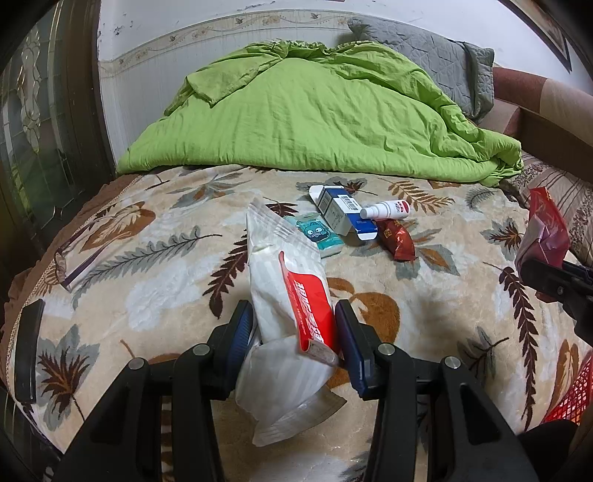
How much distance separates the camera from the point at 320,92? Answer: 52.3 centimetres
Estimate the distance between the camera and the point at 456,220. Answer: 32.3 centimetres
What's the camera depth reading for the point at 290,213? Answer: 35.0 centimetres
How much farther away does the point at 447,221 sit than the point at 146,339? Answer: 16.1 centimetres
Which is farther from the spot the photo was taken from, the point at 391,136 or the point at 141,132? Answer: The point at 141,132
